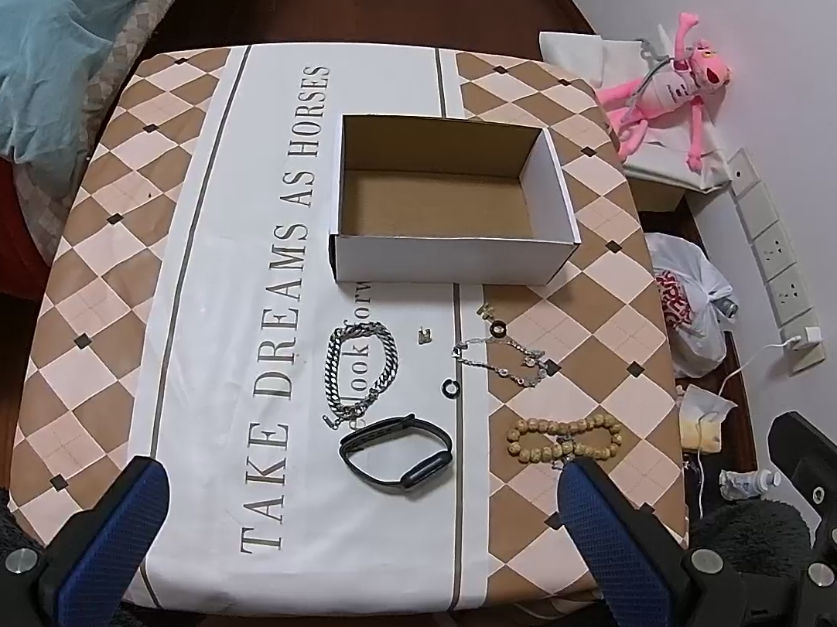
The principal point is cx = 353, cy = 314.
Q: Relative to the camera, where is the black wristband? Axes are x right, y forward, z up; units are centimeters.
A: 3.7, 33.4, -7.2
